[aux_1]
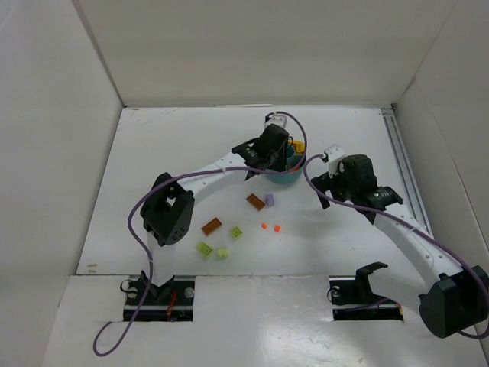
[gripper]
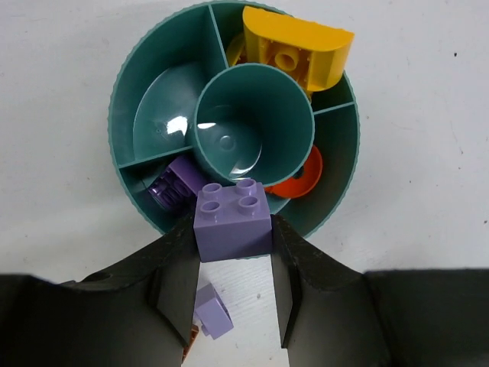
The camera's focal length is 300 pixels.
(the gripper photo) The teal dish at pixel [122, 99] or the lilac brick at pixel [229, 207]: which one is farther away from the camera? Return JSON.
{"estimate": "teal dish"}

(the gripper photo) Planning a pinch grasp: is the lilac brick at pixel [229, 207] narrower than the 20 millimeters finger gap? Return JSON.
{"estimate": false}

